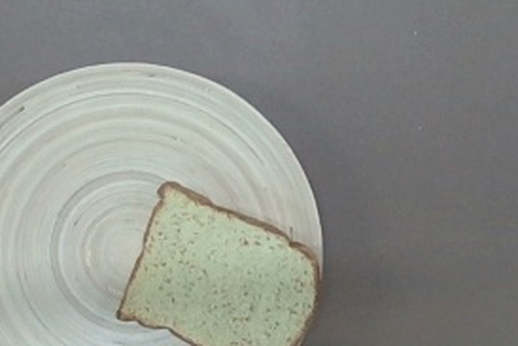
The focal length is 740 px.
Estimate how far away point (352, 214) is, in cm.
59.4
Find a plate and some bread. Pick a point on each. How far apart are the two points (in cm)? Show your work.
Plate: pixel (50, 193), depth ~ 57.7 cm
Bread: pixel (222, 280), depth ~ 55.8 cm
Gap across the image ~ 15.0 cm
Depth gap = 57.7 - 55.8 = 1.9 cm
Total distance = sqrt(gap across the image**2 + depth gap**2) = sqrt(15.0**2 + 1.9**2) = 15.1 cm
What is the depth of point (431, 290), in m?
0.601
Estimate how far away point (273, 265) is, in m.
0.548
